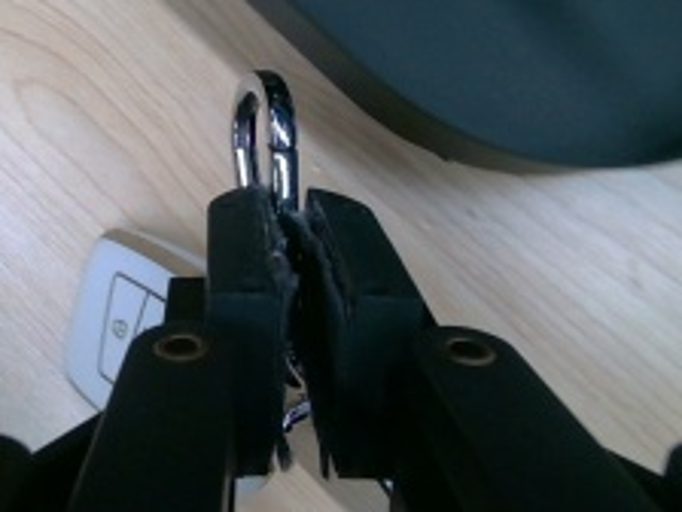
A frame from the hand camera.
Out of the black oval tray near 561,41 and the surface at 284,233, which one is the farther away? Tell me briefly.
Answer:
the black oval tray near 561,41
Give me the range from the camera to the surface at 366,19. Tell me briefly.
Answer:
The depth is 171 mm.
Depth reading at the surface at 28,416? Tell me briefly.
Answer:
Around 165 mm.
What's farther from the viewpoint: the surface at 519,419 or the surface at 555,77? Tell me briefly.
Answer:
I'd go with the surface at 555,77.
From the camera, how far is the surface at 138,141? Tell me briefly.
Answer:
Somewhere near 166 mm.
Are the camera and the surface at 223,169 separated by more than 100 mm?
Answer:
Yes
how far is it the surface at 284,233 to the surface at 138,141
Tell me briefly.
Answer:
Estimated: 77 mm.
